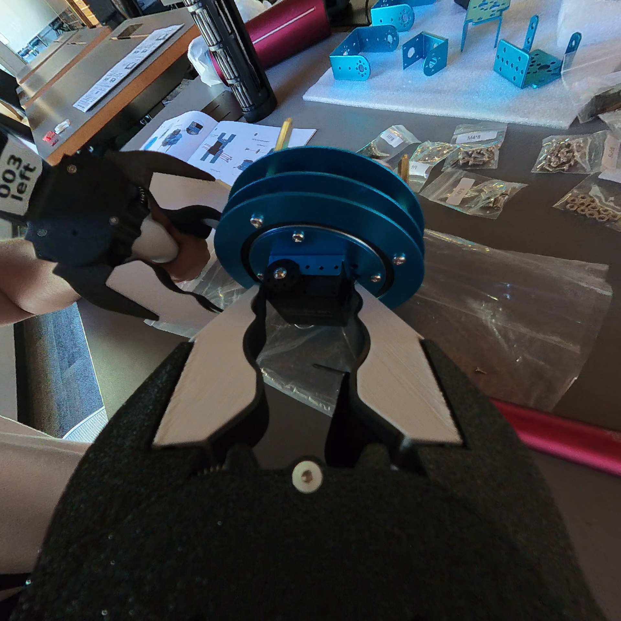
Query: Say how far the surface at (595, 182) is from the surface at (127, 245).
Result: 31.9 centimeters
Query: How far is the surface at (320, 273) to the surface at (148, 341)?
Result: 23.8 centimeters
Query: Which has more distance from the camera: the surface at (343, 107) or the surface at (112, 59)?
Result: The surface at (112, 59)
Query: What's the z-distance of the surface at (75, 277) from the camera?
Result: 16.3 centimeters
